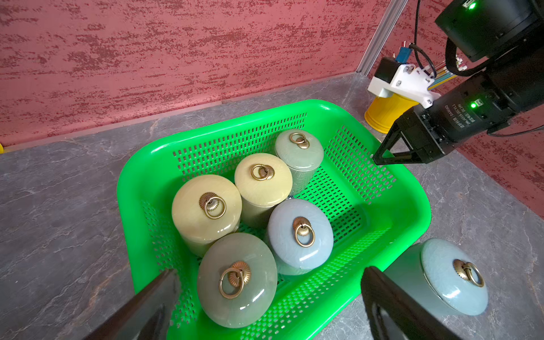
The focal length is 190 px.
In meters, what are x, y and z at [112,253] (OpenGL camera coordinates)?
(-0.216, -0.109, -0.261)

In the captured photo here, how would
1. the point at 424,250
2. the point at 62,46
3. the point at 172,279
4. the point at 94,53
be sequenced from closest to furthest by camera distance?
the point at 172,279, the point at 424,250, the point at 62,46, the point at 94,53

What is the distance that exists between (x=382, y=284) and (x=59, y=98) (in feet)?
1.683

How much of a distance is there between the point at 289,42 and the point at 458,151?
0.530 m

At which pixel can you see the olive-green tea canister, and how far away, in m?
[237, 279], 0.182 m

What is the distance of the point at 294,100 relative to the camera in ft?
1.735

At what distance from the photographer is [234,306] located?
0.175 m

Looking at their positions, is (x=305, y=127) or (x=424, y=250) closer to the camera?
(x=424, y=250)

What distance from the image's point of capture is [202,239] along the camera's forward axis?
0.204m

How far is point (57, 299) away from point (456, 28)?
0.527 m

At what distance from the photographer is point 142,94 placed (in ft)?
1.313

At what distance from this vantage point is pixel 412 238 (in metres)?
0.249

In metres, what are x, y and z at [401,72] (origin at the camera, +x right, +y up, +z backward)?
(0.181, 0.124, -0.262)

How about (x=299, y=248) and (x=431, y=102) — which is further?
(x=431, y=102)

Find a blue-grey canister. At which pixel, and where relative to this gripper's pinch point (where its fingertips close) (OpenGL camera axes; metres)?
[300, 235], offset (0.035, -0.022, -0.126)

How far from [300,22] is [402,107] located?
314mm

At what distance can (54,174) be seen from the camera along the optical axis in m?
0.309

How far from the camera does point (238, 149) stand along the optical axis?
12.82 inches

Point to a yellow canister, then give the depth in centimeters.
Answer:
[205, 208], 21.7 centimeters

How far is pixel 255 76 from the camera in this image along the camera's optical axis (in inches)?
20.29
